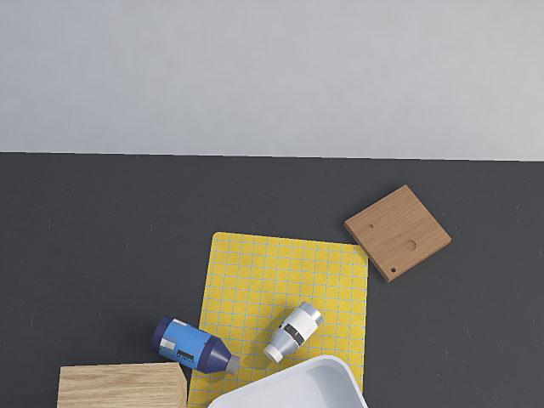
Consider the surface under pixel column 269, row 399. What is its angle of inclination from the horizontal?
0°
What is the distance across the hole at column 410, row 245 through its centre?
20 millimeters
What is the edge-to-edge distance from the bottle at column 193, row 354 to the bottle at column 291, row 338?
38 millimeters
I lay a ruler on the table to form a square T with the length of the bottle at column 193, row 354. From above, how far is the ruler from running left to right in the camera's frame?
67°
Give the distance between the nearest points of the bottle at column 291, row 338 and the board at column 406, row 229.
136 millimeters
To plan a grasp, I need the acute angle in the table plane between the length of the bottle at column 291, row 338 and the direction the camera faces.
42°
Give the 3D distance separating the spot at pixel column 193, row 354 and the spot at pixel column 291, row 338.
155 millimeters
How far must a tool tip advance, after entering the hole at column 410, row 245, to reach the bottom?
4 millimeters
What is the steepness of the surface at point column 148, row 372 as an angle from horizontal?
0°
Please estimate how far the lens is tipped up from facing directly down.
27°
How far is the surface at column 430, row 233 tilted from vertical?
90°
